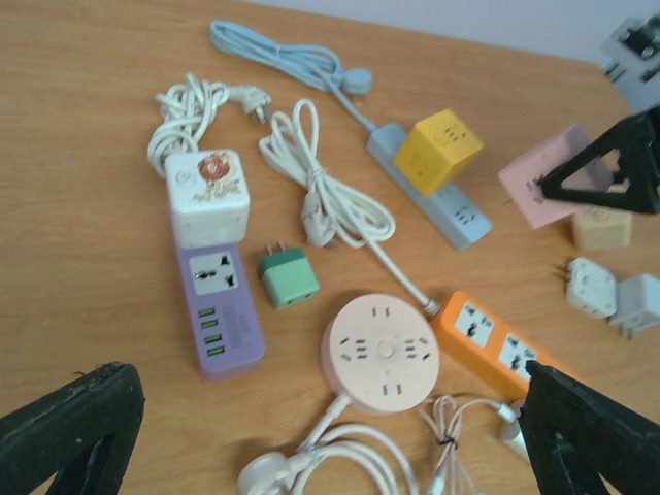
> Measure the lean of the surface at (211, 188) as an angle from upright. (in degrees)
89
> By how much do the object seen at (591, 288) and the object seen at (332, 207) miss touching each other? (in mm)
181
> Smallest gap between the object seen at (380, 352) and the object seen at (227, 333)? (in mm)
48
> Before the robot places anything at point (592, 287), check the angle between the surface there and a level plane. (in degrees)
3
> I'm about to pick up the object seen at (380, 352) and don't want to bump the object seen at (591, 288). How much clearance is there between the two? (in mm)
209
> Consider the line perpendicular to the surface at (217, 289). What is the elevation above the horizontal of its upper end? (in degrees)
89
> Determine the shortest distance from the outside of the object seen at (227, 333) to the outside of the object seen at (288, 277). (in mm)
17
